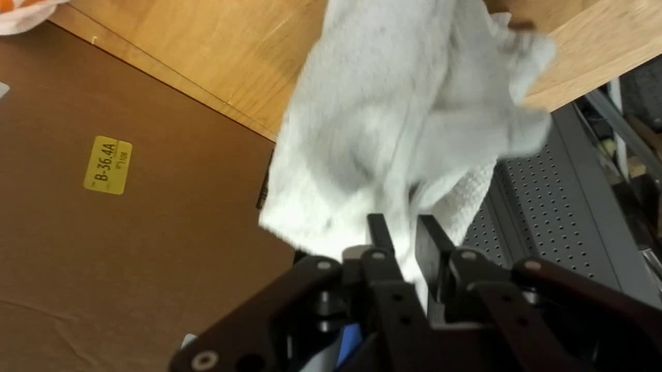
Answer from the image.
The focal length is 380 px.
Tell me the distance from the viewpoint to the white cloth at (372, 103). ~18.7 cm
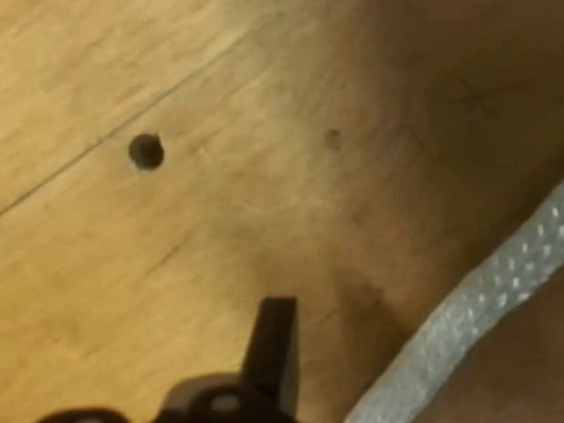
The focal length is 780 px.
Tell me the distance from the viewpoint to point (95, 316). ~21.7 cm
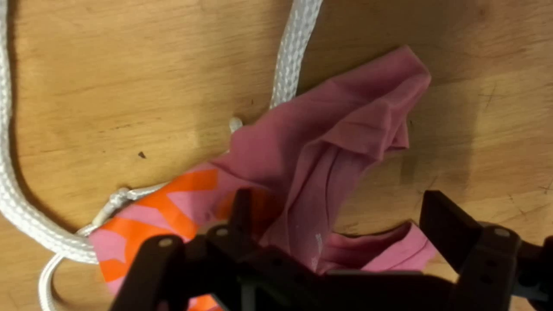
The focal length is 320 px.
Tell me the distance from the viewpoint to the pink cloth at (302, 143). ~16.2 cm
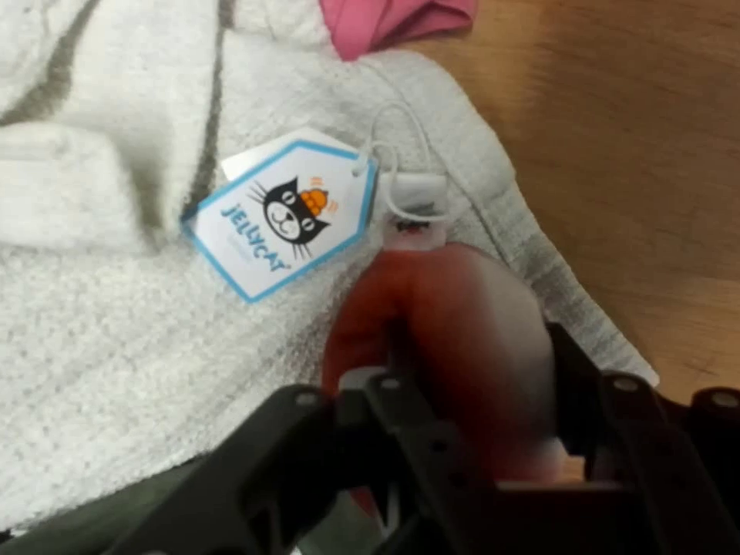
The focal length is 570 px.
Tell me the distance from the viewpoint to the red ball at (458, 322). ~14.2 cm
